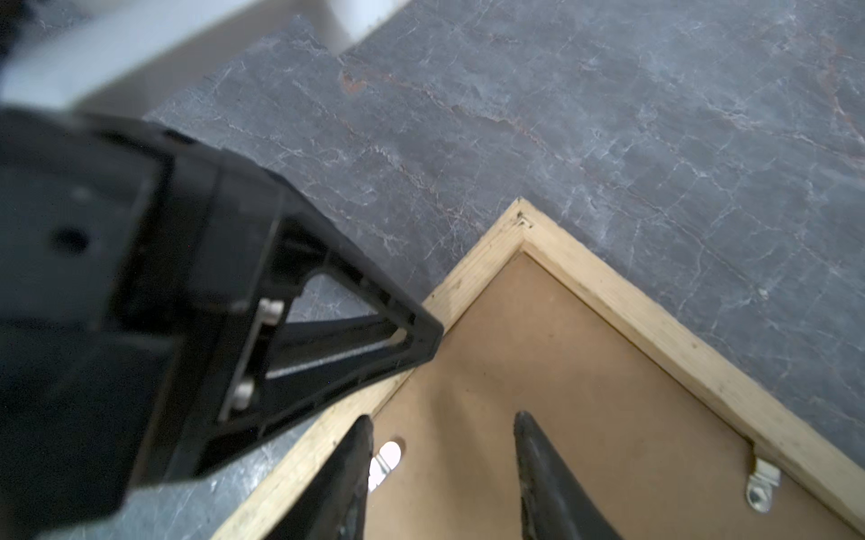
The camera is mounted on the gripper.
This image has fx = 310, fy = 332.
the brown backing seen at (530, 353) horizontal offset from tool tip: 3.9 centimetres to the right.
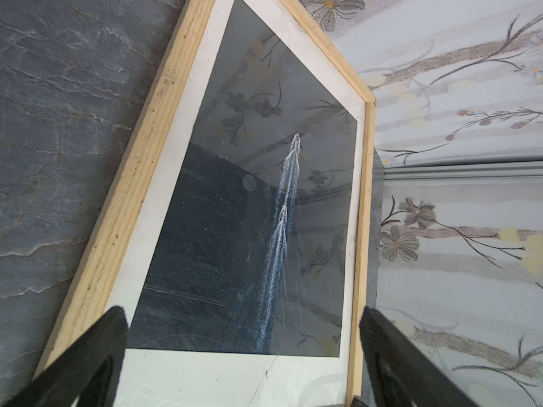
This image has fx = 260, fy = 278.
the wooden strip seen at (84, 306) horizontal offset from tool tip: 9.9 centimetres to the left.
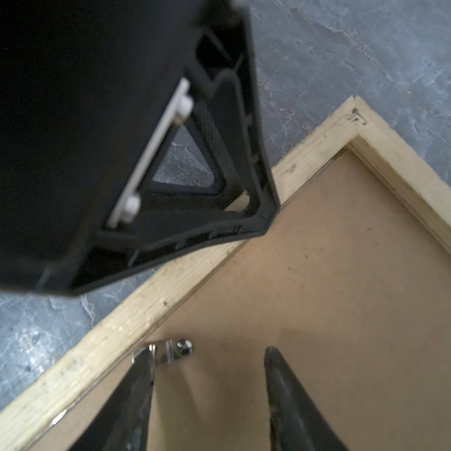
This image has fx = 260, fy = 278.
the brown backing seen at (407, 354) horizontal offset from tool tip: 8.7 centimetres to the right.
